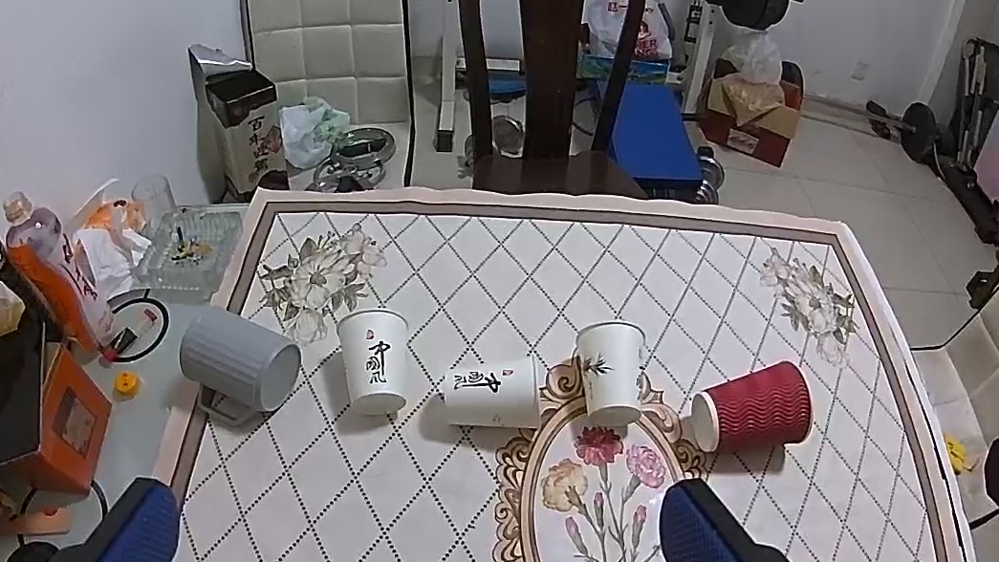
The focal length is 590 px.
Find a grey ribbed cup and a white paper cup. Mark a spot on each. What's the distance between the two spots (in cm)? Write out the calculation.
Grey ribbed cup: at (240, 358), depth ≈ 54.9 cm
White paper cup: at (490, 392), depth ≈ 53.3 cm
Offset in the image plane ≈ 24.0 cm
Depth offset = 54.9 - 53.3 = 1.6 cm
Total distance = sqrt(offset in the image plane^2 + depth offset^2) = sqrt(24.0^2 + 1.6^2) = 24.1 cm
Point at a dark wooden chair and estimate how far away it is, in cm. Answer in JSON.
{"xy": [551, 65], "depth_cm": 122.2}
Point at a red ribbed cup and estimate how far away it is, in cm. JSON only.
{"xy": [753, 406], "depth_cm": 49.2}
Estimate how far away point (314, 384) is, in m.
0.62
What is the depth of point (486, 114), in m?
1.32
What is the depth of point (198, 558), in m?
0.49
